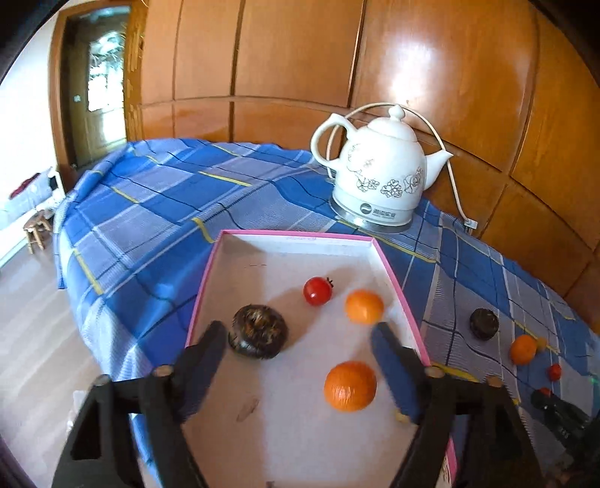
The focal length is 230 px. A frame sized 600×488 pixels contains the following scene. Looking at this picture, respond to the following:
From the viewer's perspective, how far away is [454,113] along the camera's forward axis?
31.6 cm

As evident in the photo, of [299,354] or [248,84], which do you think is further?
[248,84]

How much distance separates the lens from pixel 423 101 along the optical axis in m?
0.339

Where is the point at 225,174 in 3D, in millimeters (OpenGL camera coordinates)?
(-156, 186, -451)

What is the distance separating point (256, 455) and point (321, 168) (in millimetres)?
541

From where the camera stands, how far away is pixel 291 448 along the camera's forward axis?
12.4 centimetres

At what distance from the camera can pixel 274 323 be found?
0.583 ft

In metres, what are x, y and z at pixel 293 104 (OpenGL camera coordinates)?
(-0.014, 0.412, -0.501)

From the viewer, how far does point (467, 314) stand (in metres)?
0.234

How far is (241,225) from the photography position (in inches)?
12.59

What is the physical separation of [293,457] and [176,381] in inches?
4.55

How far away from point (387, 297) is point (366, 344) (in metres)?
0.059

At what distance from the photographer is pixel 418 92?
1.089 feet

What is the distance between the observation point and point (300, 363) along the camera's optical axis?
0.178 m

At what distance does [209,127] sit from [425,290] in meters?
0.815

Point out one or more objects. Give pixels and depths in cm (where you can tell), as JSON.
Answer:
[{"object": "bench", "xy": [38, 224]}, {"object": "pink-rimmed tray", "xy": [387, 271], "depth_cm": 23.6}, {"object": "dark fruit", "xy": [483, 323], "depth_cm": 20.0}, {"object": "white kettle", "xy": [378, 180], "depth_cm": 29.9}, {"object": "orange", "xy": [523, 349]}, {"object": "wood-panelled wall", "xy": [300, 56]}]

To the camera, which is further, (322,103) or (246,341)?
(322,103)
